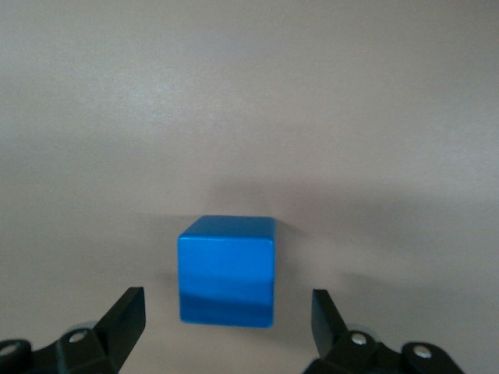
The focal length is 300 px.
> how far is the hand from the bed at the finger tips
This photo doesn't show any bed.
> alignment move for the blue block at (228, 269)?
Correction is 0.1 cm left and 2.1 cm up.
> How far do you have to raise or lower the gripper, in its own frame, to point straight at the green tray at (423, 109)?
I'd need a view that shows the green tray, and this one doesn't.
